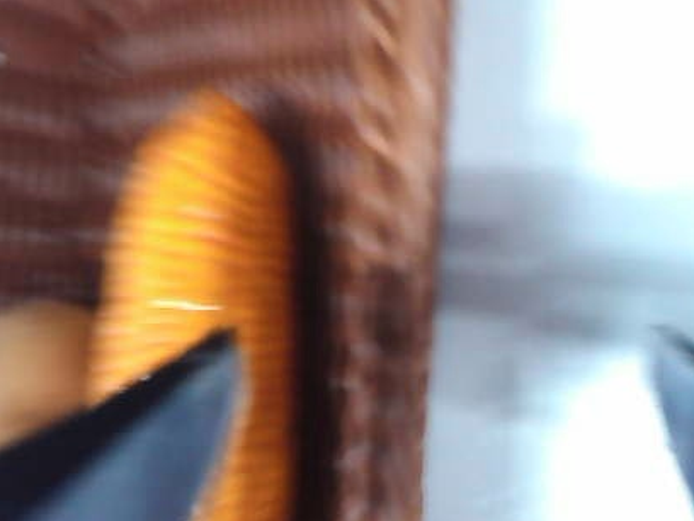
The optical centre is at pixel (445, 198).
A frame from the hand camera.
1. From the gripper camera's point of view, where exactly is the tan potato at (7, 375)? Please answer with x, y, z in mm using the axes x right, y forward, z up.
(-113, 199, -46)
